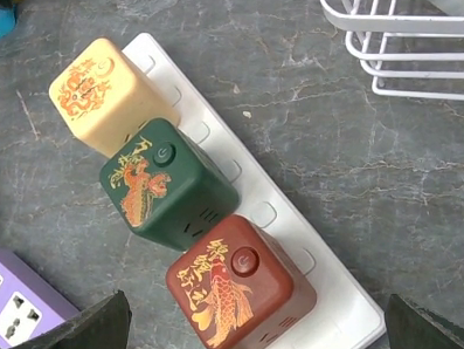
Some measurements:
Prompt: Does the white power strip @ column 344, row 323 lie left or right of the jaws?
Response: Right

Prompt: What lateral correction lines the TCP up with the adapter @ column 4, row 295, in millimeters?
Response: Left 197 millimeters

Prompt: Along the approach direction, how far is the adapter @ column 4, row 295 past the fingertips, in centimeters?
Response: About 12 centimeters

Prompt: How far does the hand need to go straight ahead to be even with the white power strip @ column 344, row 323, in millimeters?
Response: About 56 millimeters

